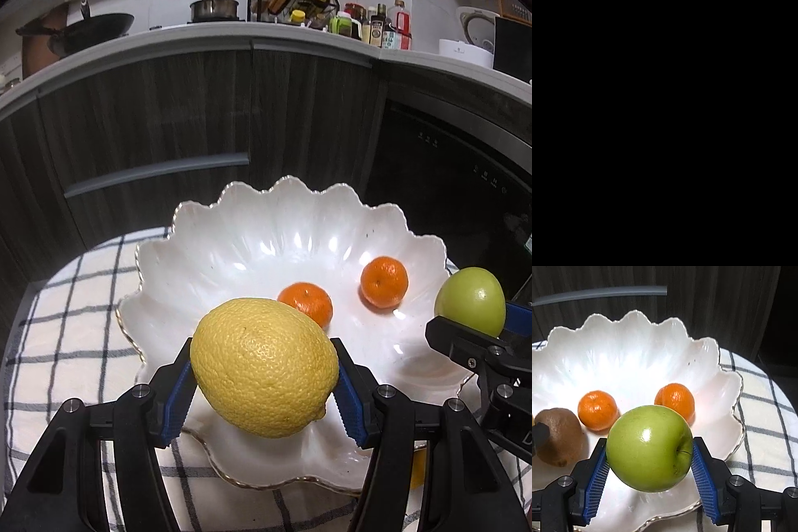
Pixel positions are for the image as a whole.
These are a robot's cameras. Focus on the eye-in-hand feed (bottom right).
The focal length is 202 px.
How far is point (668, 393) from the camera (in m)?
0.207
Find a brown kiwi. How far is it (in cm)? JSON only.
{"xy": [559, 435], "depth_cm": 17.8}
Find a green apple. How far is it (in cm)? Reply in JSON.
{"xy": [648, 448], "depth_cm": 8.7}
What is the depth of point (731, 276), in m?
0.593
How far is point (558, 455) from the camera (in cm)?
17.5
